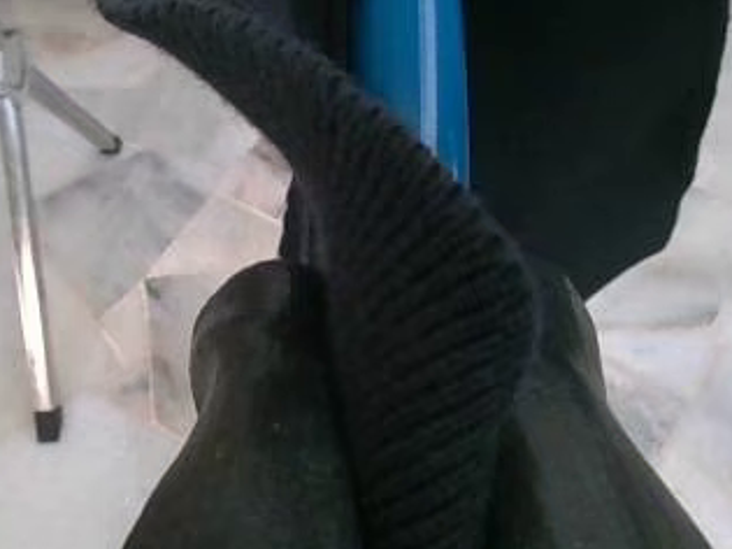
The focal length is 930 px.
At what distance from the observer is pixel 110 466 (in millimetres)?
821

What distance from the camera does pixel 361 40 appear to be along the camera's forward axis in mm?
97

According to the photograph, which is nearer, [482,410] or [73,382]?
[482,410]

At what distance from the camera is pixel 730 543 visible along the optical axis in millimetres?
789

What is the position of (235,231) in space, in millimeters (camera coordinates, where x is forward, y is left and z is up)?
(994, 140, 45)

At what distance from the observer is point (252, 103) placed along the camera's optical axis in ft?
0.23

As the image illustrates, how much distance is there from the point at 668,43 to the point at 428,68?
0.06m

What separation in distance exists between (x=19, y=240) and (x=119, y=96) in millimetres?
390

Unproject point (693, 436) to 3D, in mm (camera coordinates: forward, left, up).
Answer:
(852, -293, -146)

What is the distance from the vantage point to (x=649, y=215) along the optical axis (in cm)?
15.1

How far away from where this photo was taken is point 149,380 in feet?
2.88

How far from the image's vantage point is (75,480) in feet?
2.67

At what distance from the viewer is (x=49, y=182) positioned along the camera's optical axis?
1.04 metres

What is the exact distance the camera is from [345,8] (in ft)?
0.33

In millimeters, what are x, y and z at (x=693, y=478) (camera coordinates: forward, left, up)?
(825, -284, -178)

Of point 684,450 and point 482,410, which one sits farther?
point 684,450

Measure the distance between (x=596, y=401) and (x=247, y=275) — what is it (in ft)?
0.11

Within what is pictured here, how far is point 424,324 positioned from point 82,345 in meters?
0.89
